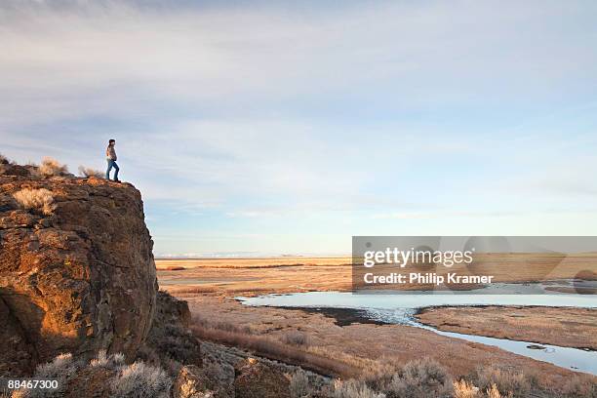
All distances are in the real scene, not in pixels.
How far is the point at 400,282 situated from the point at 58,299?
63078 millimetres

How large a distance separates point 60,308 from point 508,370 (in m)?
18.5

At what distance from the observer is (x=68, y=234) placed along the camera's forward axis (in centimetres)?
908

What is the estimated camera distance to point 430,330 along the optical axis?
29.8 meters

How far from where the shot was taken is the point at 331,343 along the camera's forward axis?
2444 centimetres

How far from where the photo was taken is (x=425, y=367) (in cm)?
1627

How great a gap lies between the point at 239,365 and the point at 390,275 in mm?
72390

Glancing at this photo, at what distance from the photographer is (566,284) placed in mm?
65250

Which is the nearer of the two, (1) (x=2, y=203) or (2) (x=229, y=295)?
(1) (x=2, y=203)

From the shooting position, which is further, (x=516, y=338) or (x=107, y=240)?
(x=516, y=338)

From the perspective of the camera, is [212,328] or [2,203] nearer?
[2,203]

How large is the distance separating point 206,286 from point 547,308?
1808 inches

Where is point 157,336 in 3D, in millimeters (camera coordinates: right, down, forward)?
(-4618, 4491, 12922)

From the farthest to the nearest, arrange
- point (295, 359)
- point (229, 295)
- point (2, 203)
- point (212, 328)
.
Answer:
1. point (229, 295)
2. point (212, 328)
3. point (295, 359)
4. point (2, 203)

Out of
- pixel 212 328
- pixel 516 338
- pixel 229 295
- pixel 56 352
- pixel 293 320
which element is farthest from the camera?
pixel 229 295

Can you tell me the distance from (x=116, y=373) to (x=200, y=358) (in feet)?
20.3

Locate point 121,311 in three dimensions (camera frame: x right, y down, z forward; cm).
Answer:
(-422, 268, 939)

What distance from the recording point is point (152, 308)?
1145 centimetres

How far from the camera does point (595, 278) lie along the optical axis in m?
74.2

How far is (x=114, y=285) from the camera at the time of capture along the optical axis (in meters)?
9.44

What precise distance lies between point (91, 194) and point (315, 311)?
99.8ft

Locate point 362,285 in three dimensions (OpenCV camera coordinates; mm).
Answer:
(10136, 13695, 62562)

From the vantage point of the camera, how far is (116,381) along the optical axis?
707 cm
